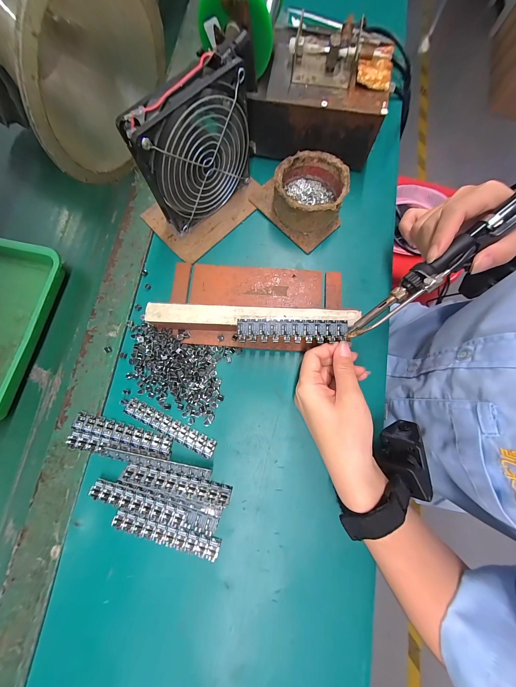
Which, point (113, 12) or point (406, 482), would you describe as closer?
point (406, 482)

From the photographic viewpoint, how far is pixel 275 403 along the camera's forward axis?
0.26 metres

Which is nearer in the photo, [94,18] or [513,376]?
[513,376]

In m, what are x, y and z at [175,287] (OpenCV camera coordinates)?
(-0.101, -0.069, 0.289)

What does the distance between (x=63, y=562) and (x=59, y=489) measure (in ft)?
0.21

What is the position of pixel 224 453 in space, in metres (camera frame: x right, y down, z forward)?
(-0.035, 0.117, 0.250)

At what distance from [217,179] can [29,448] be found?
36.7 cm

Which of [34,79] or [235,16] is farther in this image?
[235,16]

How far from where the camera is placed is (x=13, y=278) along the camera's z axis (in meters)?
0.30

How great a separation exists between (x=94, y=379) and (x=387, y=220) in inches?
16.09

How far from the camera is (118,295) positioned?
11.28 inches

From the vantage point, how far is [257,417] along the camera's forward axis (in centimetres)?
25.8

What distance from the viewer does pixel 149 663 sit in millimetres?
211

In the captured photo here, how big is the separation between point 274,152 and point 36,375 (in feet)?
1.34

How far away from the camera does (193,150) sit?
8.85 inches

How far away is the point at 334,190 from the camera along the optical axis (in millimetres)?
303

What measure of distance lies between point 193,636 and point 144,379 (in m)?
0.24

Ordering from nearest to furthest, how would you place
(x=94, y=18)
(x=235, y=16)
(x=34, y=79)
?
(x=34, y=79) < (x=235, y=16) < (x=94, y=18)

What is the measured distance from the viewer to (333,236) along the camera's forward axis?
30.0 centimetres

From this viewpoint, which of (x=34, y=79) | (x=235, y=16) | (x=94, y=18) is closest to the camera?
(x=34, y=79)

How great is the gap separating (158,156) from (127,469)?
0.30m

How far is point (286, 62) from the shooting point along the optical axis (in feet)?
0.87

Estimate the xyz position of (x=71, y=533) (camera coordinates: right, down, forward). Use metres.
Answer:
(-0.187, 0.190, 0.236)
